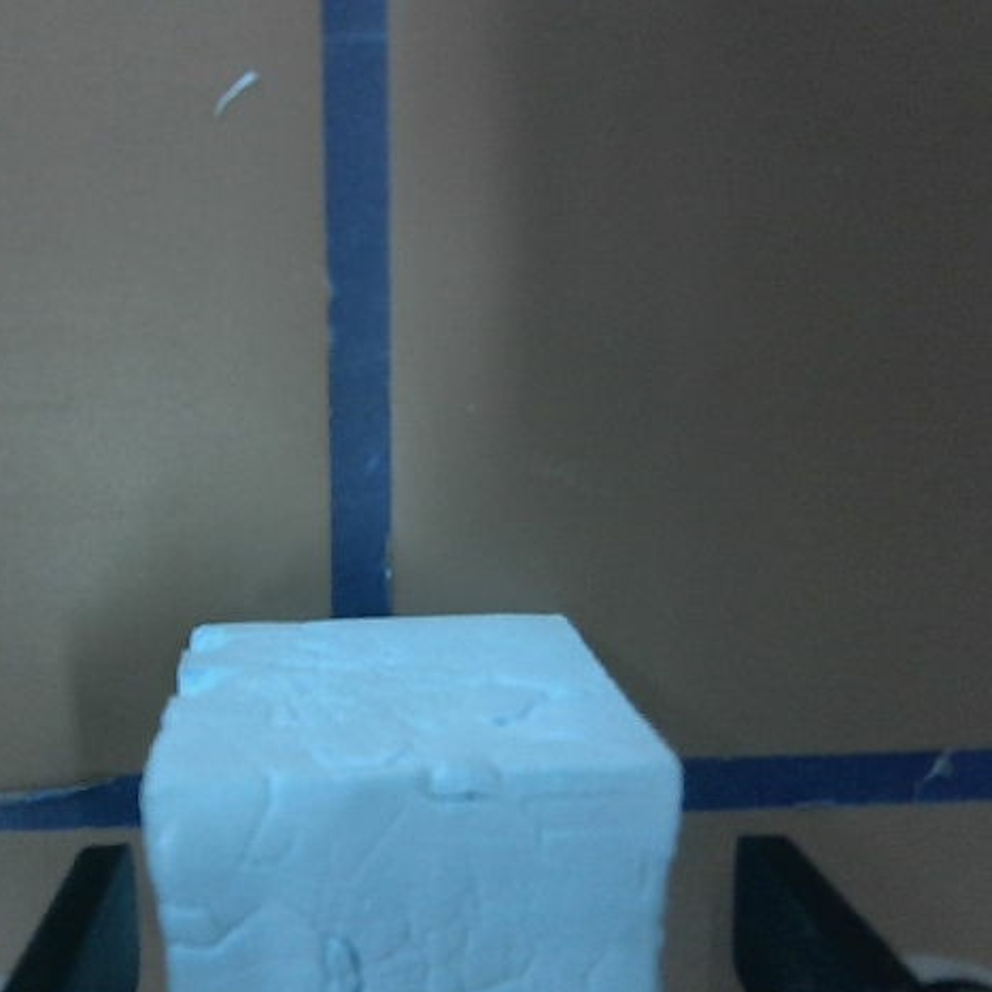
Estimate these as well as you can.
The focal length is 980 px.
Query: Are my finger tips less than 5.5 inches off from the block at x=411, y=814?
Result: yes
